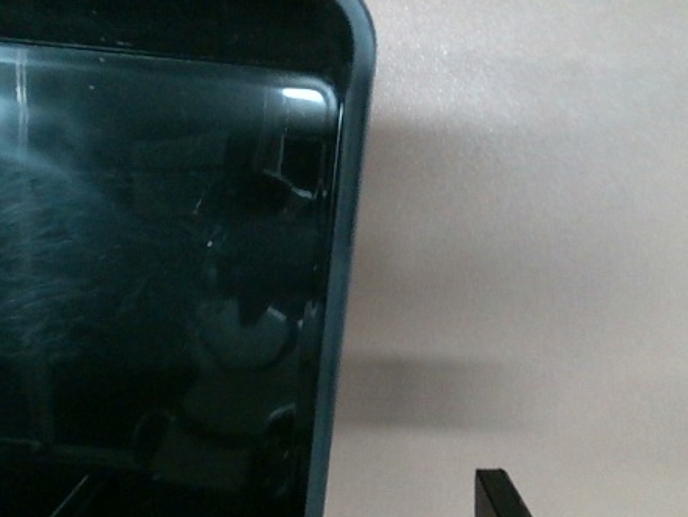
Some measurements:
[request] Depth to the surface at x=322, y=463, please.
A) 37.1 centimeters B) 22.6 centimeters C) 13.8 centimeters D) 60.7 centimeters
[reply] C) 13.8 centimeters
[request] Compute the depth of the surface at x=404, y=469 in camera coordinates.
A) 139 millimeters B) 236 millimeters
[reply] B) 236 millimeters
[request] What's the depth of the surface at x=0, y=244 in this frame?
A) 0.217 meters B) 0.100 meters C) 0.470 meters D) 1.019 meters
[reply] A) 0.217 meters
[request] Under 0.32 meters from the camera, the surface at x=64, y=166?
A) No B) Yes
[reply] B) Yes
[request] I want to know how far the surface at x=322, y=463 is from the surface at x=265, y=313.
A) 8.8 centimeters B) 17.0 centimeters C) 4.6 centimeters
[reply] A) 8.8 centimeters
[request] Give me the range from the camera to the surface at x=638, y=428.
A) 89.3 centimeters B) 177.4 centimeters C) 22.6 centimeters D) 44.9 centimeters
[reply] C) 22.6 centimeters
